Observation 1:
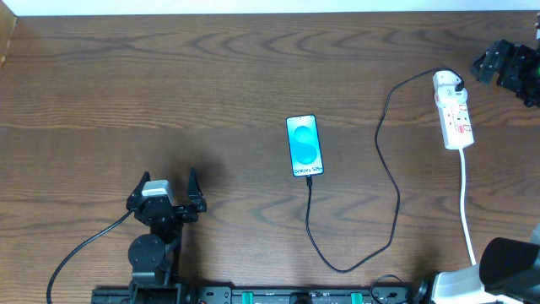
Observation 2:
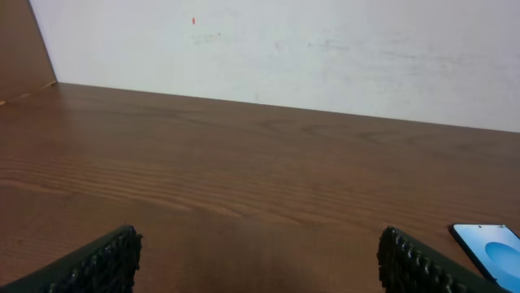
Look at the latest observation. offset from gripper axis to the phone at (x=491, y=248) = Right: 26.5 centimetres, down: 16.5 centimetres.
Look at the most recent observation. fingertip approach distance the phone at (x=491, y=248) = 14.8 centimetres.
